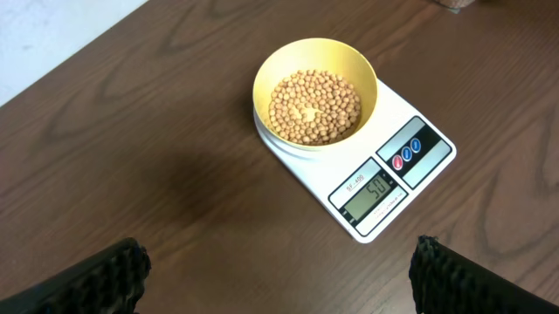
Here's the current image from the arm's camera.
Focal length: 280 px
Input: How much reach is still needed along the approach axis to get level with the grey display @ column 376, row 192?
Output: 18.0 cm
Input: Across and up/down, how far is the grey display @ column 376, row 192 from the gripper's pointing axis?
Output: right: 9.9 cm, then down: 9.1 cm
